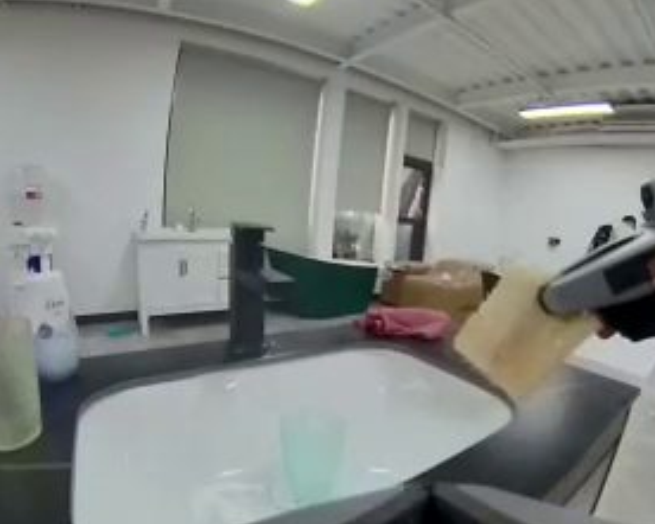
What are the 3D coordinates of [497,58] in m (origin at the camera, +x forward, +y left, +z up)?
(3.342, -1.679, 2.256)

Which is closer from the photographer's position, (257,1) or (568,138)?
(257,1)

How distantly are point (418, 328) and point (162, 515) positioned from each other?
477 millimetres

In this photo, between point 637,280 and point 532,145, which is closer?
point 637,280

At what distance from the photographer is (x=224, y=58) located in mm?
3388

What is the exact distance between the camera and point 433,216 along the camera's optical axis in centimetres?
492.4

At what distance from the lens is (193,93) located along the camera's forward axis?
3.301m

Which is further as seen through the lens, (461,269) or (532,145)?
(532,145)

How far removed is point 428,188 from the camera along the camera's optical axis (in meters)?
4.977

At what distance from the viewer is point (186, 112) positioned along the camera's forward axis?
3303 millimetres

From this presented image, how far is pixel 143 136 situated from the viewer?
10.152ft

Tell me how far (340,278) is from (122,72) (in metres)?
2.729

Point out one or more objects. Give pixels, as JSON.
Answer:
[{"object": "teal cup", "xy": [307, 458]}]

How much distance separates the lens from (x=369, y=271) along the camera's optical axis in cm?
375.2

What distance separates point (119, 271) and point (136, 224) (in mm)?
430

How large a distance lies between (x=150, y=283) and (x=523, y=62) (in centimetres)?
414.9

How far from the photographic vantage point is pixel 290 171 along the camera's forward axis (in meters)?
3.912

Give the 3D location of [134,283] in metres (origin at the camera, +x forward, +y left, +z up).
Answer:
(3.177, 1.736, -0.156)
